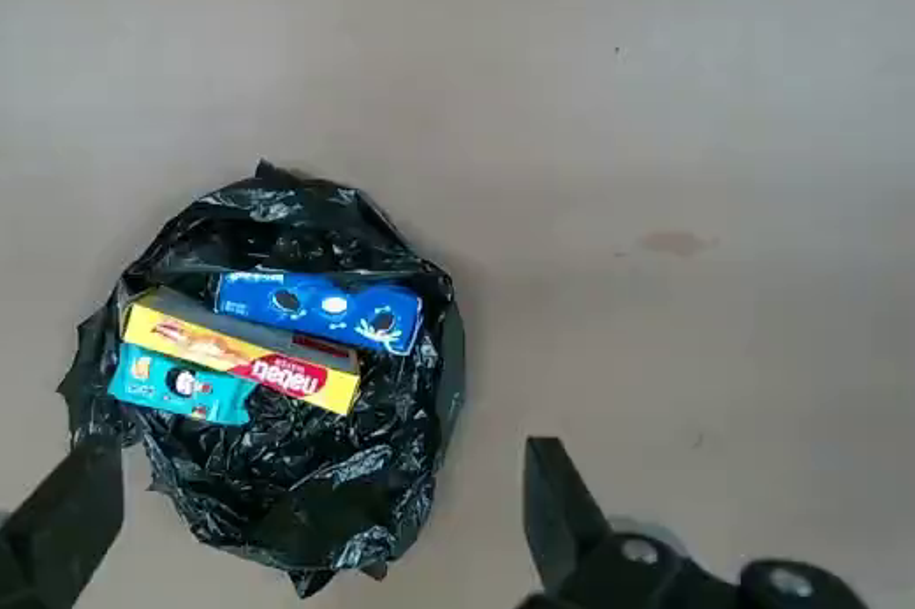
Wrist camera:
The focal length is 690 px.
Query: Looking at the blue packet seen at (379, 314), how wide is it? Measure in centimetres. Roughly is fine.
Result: 5 cm
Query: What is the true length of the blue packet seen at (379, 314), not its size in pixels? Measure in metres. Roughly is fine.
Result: 0.18 m
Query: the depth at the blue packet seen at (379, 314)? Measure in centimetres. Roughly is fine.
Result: 60 cm
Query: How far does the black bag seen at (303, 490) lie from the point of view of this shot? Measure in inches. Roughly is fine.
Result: 26 in
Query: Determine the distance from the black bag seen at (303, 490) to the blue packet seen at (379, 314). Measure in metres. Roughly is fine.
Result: 0.20 m
